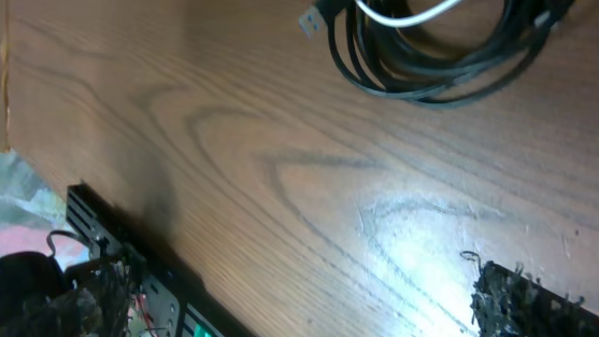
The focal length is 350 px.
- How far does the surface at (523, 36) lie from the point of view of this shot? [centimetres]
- Estimated at 17.7 centimeters.
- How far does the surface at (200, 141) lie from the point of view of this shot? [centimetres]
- Estimated at 34.9 centimeters.
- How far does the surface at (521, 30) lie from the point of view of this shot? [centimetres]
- Estimated at 17.5 centimeters.
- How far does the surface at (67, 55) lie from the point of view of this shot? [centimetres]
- Estimated at 51.6 centimeters.
